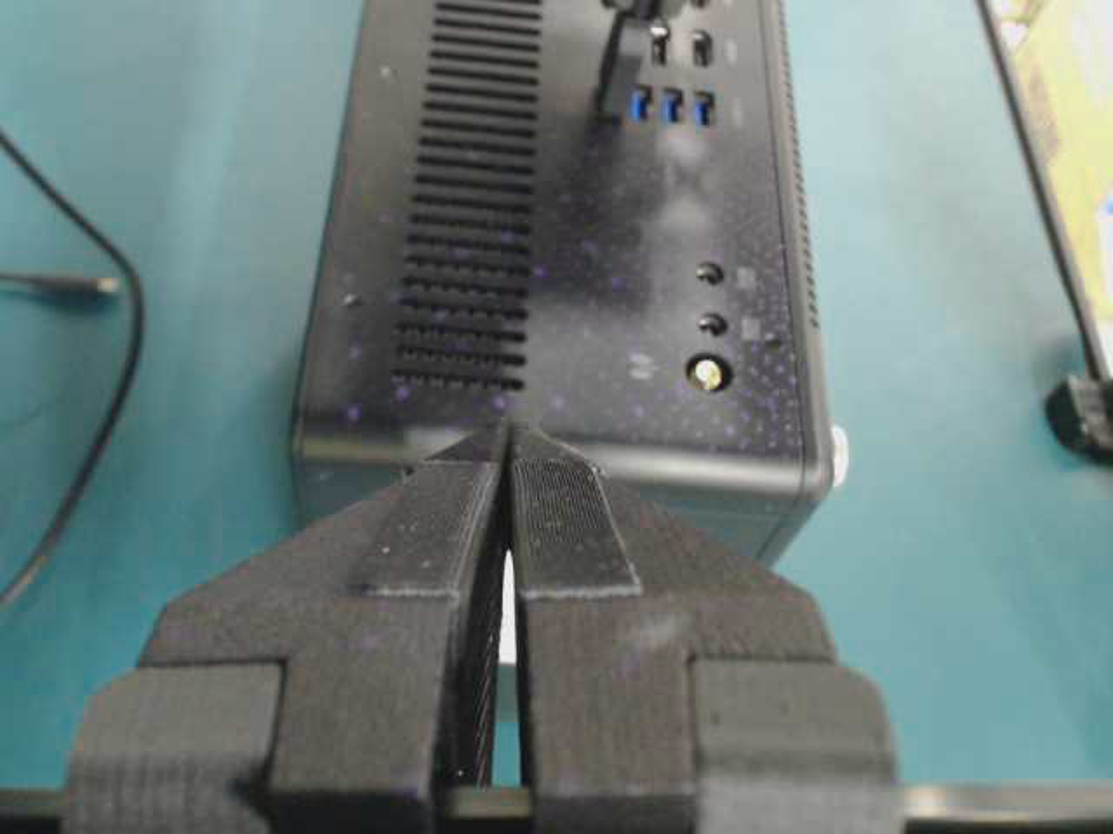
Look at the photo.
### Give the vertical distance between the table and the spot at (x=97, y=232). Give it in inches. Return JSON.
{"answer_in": 0.0}

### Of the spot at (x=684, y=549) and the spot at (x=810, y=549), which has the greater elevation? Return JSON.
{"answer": "spot at (x=684, y=549)"}

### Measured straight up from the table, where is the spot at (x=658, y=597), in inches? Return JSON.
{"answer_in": 12.7}

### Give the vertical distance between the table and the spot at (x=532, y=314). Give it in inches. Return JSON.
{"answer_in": 7.6}

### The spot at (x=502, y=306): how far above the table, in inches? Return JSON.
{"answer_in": 7.6}

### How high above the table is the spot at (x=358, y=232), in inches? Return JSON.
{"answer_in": 7.6}

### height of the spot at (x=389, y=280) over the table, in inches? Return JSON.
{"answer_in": 7.6}

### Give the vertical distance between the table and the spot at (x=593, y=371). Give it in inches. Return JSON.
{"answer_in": 7.6}

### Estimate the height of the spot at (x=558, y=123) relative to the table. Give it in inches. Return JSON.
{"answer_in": 7.7}

